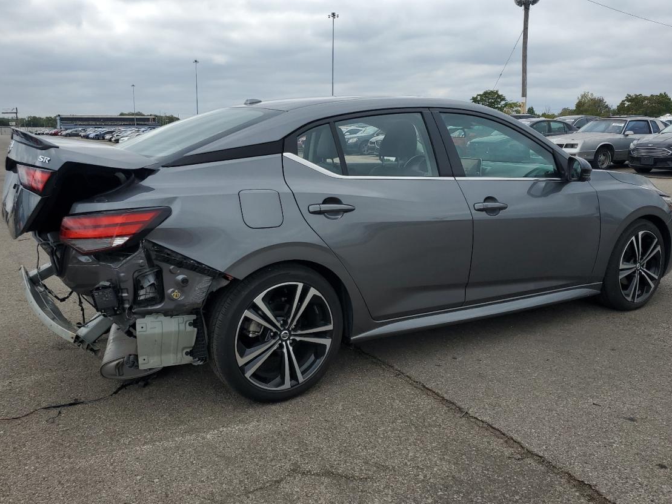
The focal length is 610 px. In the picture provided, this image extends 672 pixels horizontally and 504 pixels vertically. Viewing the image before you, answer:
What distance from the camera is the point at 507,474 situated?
2.59 meters

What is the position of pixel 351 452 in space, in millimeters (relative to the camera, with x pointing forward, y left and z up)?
(2782, -72, -905)

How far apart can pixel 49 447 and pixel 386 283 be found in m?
1.87

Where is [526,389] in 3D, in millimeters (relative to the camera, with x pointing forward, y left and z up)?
(3385, -1053, -756)

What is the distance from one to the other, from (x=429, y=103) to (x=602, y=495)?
2392 millimetres

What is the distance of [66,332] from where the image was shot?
310 centimetres

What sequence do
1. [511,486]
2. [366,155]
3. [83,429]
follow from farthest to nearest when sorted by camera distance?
[366,155] > [83,429] > [511,486]

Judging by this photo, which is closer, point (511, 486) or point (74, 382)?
point (511, 486)

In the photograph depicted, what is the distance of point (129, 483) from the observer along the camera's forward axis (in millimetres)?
2553

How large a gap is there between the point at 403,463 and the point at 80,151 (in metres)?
2.10

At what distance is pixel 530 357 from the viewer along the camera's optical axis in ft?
12.5

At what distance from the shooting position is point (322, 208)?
3.22 meters

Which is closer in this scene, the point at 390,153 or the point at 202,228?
the point at 202,228

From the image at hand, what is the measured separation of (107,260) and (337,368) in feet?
4.97

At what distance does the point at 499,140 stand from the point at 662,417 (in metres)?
1.94

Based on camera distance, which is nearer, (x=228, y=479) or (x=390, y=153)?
(x=228, y=479)

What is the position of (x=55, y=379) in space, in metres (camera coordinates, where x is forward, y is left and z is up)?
(3.54, 1.61, -0.73)

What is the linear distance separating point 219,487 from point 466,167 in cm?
237

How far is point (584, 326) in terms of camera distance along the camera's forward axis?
4.38 meters

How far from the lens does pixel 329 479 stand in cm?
258

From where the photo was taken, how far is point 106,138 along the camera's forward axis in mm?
76477

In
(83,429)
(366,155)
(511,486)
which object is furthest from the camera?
(366,155)

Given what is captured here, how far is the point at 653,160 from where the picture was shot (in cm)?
1550
